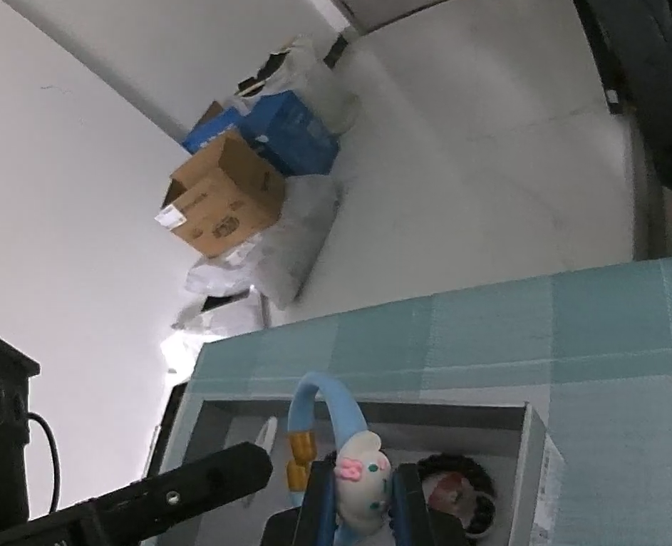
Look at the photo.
| the spot at (447, 396) distance to camera | 0.213 m. |
| camera range gap the spot at (585, 313) over the spot at (469, 484) | 0.026 m. |
| the spot at (585, 313) to the spot at (30, 290) straight line | 1.085 m. |
